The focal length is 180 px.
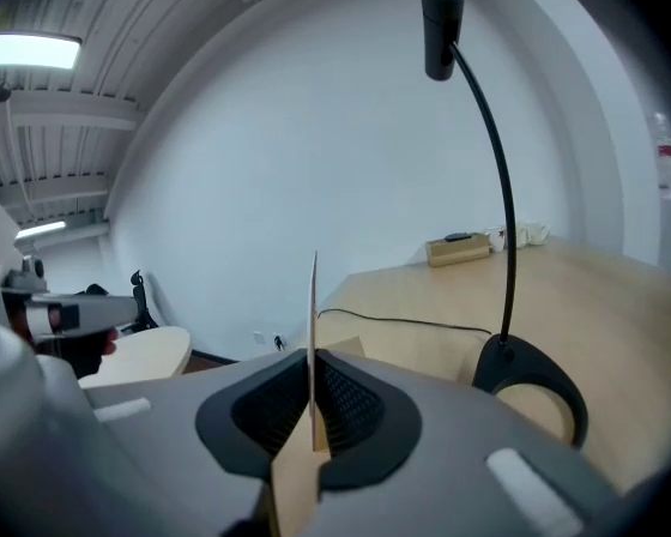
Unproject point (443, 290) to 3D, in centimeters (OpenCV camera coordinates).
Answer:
(31.0, 6.4, 48.2)

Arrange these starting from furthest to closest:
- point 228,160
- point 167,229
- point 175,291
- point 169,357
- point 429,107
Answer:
point 175,291, point 167,229, point 228,160, point 429,107, point 169,357

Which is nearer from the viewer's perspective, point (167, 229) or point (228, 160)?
point (228, 160)

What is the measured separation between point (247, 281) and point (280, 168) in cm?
72.0

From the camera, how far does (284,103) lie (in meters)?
0.709

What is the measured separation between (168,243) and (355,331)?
6.051 ft

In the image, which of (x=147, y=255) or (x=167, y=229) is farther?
(x=147, y=255)

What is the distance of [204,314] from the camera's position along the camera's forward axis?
1.359 m

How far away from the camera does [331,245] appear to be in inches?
34.35

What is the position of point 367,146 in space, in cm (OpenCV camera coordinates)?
(14.9, -52.9, 69.8)

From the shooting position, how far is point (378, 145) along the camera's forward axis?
0.686m

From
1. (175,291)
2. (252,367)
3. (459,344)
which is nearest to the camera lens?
(252,367)

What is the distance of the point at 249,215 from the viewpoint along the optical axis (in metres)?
0.948

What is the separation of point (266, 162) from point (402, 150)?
0.675 meters

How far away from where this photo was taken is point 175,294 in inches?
56.90

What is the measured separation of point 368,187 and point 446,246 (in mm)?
405

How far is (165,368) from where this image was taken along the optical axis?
1.231 ft

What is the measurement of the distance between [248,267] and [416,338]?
101.6cm

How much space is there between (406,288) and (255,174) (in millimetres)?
935

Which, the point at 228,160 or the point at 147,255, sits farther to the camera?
the point at 147,255

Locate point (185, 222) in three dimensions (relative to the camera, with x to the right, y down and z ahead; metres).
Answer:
(-1.185, -0.363, 1.125)

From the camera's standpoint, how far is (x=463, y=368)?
0.232m

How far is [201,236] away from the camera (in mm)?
1107
